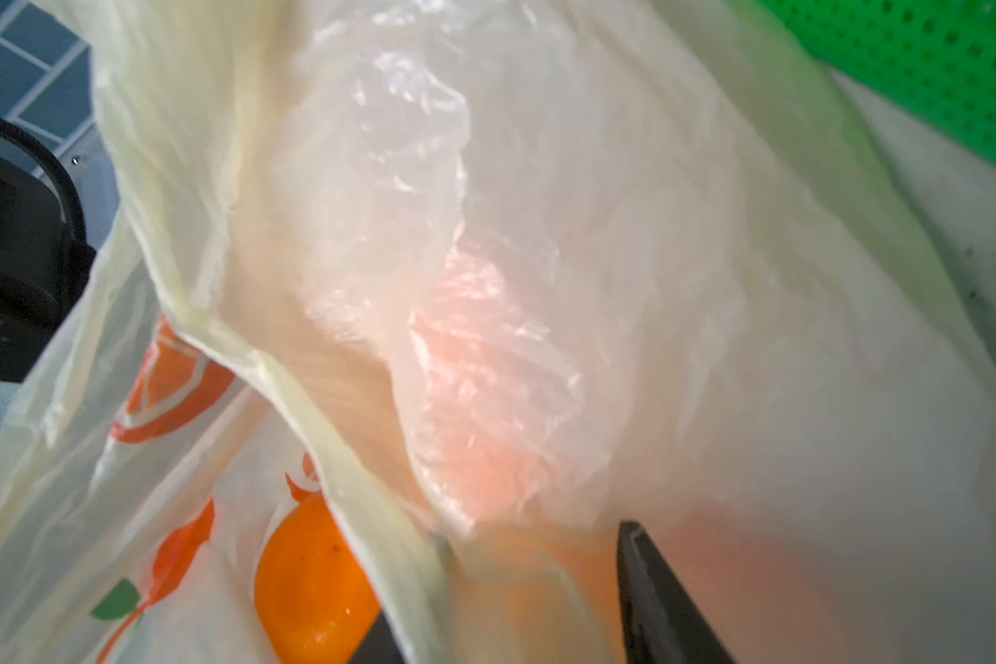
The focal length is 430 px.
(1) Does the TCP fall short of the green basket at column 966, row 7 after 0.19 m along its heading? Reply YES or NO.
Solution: NO
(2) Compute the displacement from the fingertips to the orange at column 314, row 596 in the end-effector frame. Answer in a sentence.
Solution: Your fingertips get to the orange at column 314, row 596 if you move the hand 0.070 m left, 0.056 m down and 0.024 m forward.
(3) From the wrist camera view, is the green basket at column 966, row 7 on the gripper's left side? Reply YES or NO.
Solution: NO
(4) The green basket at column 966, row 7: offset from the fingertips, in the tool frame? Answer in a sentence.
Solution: Measured from the fingertips in gripper coordinates, the green basket at column 966, row 7 lies 0.128 m right, 0.104 m up and 0.083 m forward.
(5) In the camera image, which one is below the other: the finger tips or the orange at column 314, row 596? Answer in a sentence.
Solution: In the camera image, the orange at column 314, row 596 is below the finger tips.
